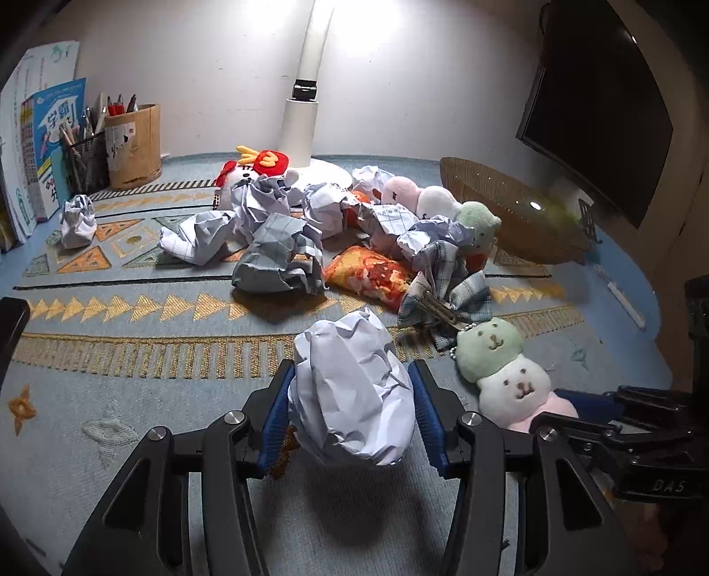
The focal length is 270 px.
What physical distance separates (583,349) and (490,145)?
455 millimetres

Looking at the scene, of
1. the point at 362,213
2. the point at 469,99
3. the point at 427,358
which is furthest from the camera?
the point at 469,99

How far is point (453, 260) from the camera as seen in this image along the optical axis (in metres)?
0.182

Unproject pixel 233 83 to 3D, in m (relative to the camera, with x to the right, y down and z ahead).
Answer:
(-0.183, -0.331, 0.297)

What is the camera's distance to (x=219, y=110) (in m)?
0.324

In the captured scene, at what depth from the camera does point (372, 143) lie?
0.428 m

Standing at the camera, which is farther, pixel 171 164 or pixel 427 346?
pixel 171 164

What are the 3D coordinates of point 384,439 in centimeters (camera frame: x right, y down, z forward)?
(1.1, 4.6, 7.9)

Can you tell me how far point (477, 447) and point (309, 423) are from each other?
0.052 m

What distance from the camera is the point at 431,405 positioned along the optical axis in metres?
0.085

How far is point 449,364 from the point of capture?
0.182 m

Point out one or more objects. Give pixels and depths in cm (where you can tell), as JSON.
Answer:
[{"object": "plaid bow", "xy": [448, 284], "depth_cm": 18.8}, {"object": "woven bowl", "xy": [510, 208]}, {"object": "crumpled white paper ball", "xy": [350, 395], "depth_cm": 8.2}, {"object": "orange packet", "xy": [368, 275], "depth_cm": 20.5}, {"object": "plush", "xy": [510, 381], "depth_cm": 14.6}, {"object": "patterned rug", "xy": [133, 355], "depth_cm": 13.2}]

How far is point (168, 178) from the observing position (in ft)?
1.041

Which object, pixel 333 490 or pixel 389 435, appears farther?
pixel 333 490

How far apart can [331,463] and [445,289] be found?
0.141 m

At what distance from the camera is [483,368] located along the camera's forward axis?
0.534 feet

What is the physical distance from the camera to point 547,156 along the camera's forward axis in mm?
389

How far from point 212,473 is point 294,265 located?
0.452 feet
